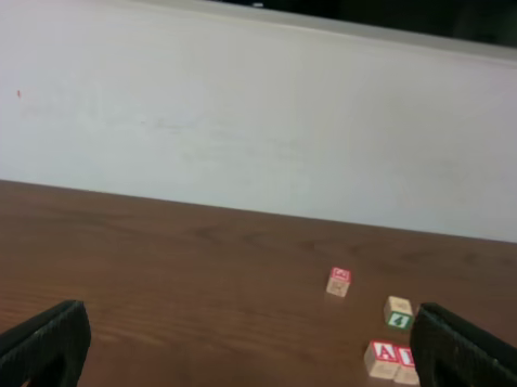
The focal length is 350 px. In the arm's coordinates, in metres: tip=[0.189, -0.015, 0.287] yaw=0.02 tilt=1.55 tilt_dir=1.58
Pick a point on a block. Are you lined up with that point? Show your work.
Block: pixel (380, 358)
Going straight down, the gripper lands: below the image
Error right in the image ~ 0.203 m
Error up in the image ~ 0.211 m
Image right, in the arm's axes = (cos(yaw), sin(yaw)) = (cos(0.02), sin(0.02)) = (1.000, 0.020)
Image up, in the arm's axes = (-sin(yaw), cos(yaw)) = (-0.020, 1.000)
Move = error right * image right + error up * image up = 0.203 * (1.000, 0.020) + 0.211 * (-0.020, 1.000) = (0.199, 0.215) m
Target = tip + move = (0.189, -0.015) + (0.199, 0.215) = (0.388, 0.200) m
Length of the move = sqrt(0.199**2 + 0.215**2) = 0.293 m
Lined up (within 0.02 m)? 0.293 >= 0.02, so no
